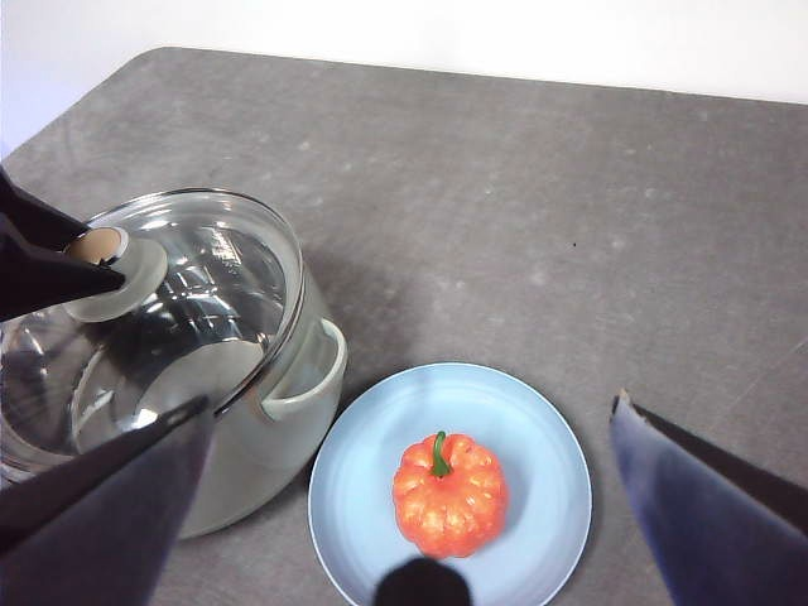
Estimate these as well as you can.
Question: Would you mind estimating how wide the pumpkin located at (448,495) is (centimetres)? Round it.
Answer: About 7 cm.

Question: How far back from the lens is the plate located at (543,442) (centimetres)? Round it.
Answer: About 43 cm.

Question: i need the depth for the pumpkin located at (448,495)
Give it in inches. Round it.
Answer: About 14 in.

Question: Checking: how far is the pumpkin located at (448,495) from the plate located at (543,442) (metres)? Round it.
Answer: About 0.10 m.

